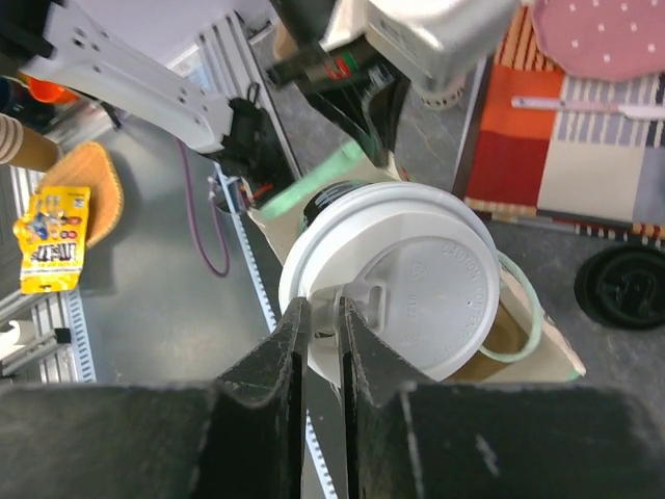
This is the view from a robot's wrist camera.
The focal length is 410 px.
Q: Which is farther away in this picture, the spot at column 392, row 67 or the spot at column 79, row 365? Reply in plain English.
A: The spot at column 79, row 365 is the more distant one.
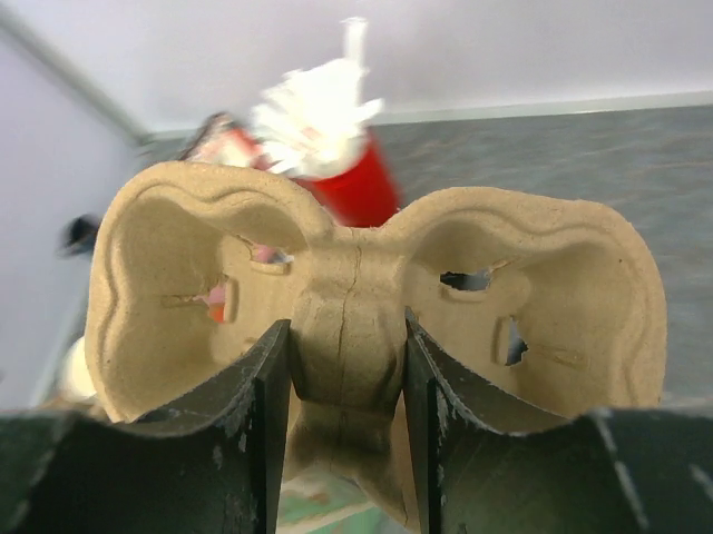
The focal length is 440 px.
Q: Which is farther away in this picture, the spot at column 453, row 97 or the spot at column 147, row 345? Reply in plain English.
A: The spot at column 453, row 97 is the more distant one.
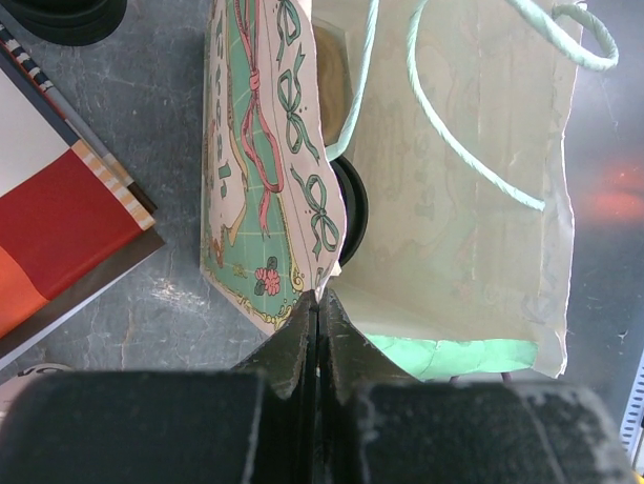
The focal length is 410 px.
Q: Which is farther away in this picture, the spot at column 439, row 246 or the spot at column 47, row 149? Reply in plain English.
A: The spot at column 47, row 149 is the more distant one.
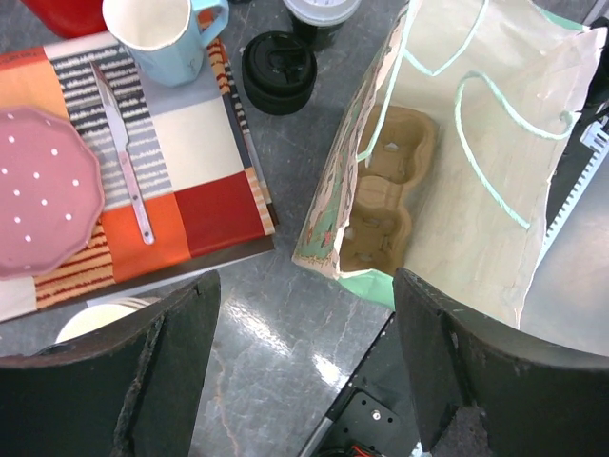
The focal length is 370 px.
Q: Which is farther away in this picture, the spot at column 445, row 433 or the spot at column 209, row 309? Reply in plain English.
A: The spot at column 209, row 309 is the more distant one.
